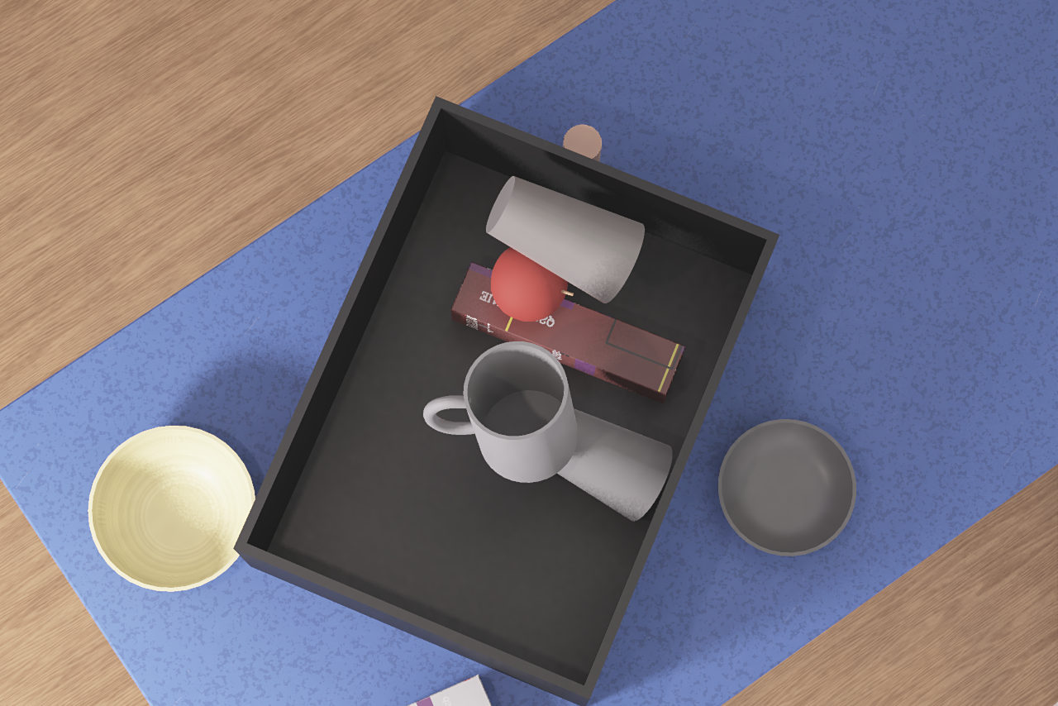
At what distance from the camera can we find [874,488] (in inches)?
75.02

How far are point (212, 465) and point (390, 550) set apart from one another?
0.16 metres

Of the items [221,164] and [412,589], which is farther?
[221,164]

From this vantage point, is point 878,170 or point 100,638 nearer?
point 878,170

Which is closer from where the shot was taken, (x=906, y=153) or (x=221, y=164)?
(x=906, y=153)

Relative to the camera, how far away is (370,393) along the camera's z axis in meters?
1.92

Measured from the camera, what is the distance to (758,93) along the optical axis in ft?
6.49

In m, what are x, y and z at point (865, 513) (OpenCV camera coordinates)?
(0.281, 0.134, 1.901)

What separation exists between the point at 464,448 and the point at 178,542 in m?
0.25

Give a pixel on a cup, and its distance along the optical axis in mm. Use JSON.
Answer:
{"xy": [567, 236], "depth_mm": 1790}

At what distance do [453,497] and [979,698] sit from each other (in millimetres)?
909

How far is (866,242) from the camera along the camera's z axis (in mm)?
1950

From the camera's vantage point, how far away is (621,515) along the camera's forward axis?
1896 millimetres

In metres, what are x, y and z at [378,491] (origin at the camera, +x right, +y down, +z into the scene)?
(-0.125, 0.115, 1.899)

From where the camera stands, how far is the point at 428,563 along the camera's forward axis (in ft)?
6.19

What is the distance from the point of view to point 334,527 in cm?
189.2

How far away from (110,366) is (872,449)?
64.5 centimetres

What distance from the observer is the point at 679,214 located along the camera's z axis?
1.86 metres
